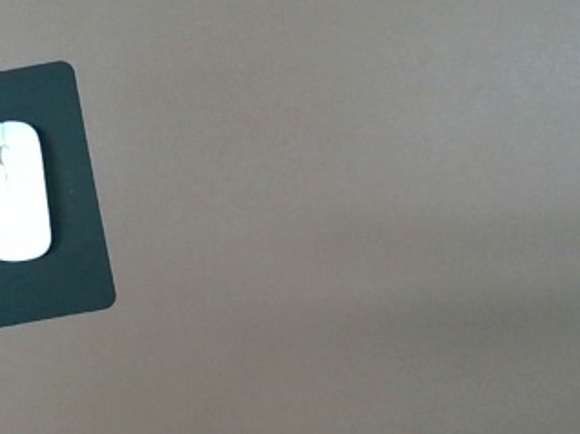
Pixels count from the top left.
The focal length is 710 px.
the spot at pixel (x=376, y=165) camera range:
60.4 cm
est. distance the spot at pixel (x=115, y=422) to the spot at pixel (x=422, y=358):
26.8 cm
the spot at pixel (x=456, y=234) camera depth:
61.8 cm
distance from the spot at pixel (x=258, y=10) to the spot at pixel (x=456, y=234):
25.2 cm
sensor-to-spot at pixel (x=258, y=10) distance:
58.1 cm
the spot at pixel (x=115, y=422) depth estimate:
59.1 cm
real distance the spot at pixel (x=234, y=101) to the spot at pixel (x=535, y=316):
31.7 cm
